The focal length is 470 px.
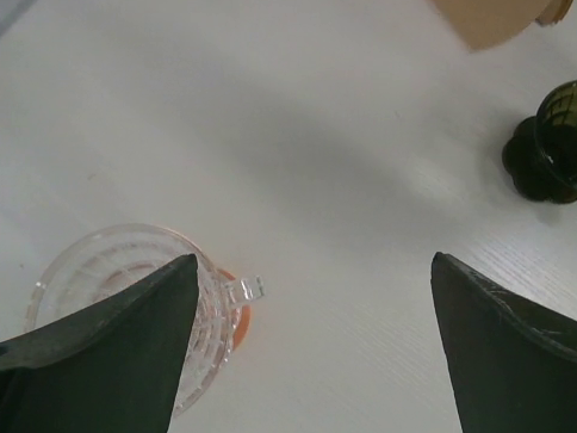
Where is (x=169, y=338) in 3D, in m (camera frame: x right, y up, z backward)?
(-0.030, -0.031, -0.123)

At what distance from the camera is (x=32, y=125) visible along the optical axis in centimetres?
48.5

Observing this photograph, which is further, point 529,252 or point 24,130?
point 24,130

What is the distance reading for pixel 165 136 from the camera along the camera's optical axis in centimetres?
47.9

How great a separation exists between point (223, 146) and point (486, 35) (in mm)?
296

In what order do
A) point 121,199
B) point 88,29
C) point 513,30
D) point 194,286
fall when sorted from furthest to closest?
point 88,29
point 121,199
point 513,30
point 194,286

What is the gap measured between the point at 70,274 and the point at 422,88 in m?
0.379

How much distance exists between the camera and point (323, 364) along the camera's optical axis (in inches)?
17.24

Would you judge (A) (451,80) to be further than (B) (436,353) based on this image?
Yes

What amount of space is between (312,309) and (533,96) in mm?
324

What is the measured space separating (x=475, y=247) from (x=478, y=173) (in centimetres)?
7.7

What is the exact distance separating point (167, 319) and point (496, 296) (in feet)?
0.262

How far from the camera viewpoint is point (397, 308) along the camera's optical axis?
444 mm

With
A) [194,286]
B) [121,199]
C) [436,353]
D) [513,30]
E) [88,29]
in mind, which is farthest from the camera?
[88,29]

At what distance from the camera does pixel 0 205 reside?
472 mm

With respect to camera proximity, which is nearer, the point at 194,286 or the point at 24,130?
the point at 194,286

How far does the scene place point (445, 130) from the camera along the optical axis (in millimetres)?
473

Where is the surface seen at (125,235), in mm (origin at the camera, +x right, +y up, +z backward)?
(-89, -10, -262)

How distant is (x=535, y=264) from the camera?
0.449 metres

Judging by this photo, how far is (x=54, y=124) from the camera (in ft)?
1.590

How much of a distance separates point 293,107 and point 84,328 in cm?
41.5

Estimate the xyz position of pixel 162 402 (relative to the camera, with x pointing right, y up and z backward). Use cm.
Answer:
(-3.1, -4.6, -11.8)

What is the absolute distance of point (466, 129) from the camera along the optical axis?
0.473 meters
